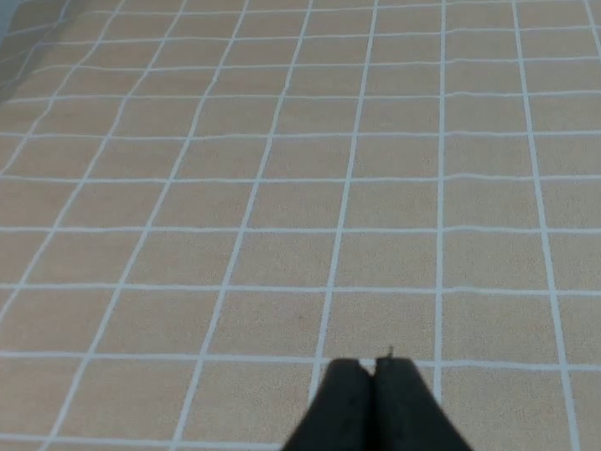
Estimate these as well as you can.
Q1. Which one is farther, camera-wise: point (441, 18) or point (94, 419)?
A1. point (441, 18)

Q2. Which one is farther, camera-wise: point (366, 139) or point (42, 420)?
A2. point (366, 139)

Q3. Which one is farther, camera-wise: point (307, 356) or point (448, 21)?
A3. point (448, 21)

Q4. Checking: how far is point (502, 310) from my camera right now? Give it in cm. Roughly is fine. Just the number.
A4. 31

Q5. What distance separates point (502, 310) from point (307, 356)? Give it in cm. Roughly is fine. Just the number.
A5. 8

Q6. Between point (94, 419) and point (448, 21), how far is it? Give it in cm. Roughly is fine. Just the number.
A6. 35

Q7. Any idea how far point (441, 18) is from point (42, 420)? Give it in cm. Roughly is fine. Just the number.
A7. 36

